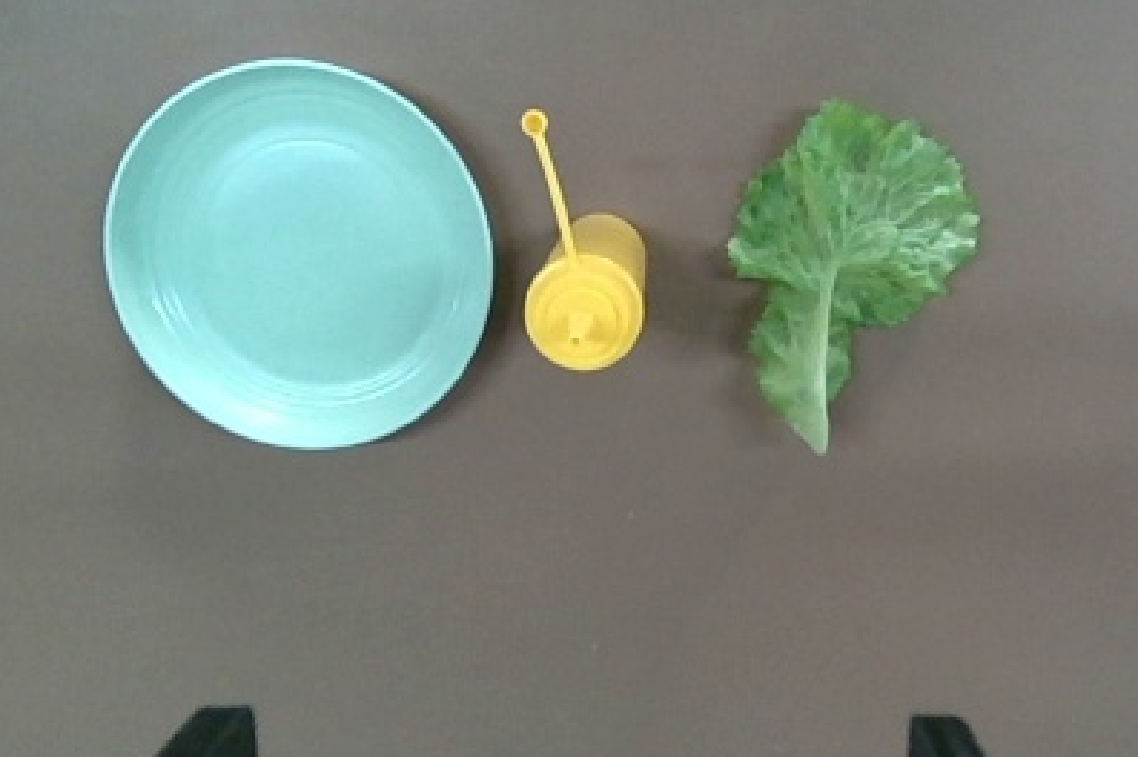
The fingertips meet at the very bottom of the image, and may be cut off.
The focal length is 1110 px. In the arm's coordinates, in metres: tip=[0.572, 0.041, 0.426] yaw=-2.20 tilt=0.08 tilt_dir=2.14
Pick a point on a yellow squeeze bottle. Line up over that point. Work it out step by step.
Yellow squeeze bottle: pixel (580, 296)
Going straight down, the gripper lands at: (660, 296)
Error right in the picture ≈ -0.028 m
Error up in the picture ≈ 0.024 m
Picture right, in the arm's axes = (cos(yaw), sin(yaw)) = (cos(-2.20), sin(-2.20)) = (-0.589, -0.808)
Picture up, in the arm's axes = (-sin(yaw), cos(yaw)) = (0.808, -0.589)
Move = error right · picture right + error up · picture up = -0.028 · (-0.589, -0.808) + 0.024 · (0.808, -0.589) = (0.036, 0.008) m
Goal = tip + move = (0.572, 0.041) + (0.036, 0.008) = (0.608, 0.049) m
Distance to move = √(0.036² + 0.008²) = 0.037 m
Lined up before moving (within 0.02 m)? 0.037 ≥ 0.02, so no
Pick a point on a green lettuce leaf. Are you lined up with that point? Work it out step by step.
Green lettuce leaf: pixel (847, 239)
Going straight down, the gripper lands at: (660, 296)
Error right in the picture ≈ 0.094 m
Error up in the picture ≈ 0.032 m
Picture right, in the arm's axes = (cos(yaw), sin(yaw)) = (cos(-2.20), sin(-2.20)) = (-0.589, -0.808)
Picture up, in the arm's axes = (-sin(yaw), cos(yaw)) = (0.808, -0.589)
Move = error right · picture right + error up · picture up = 0.094 · (-0.589, -0.808) + 0.032 · (0.808, -0.589) = (-0.030, -0.095) m
Goal = tip + move = (0.572, 0.041) + (-0.030, -0.095) = (0.542, -0.054) m
Distance to move = √((-0.030)² + (-0.095)²) = 0.100 m
Lined up (within 0.02 m)? 0.100 ≥ 0.02, so no
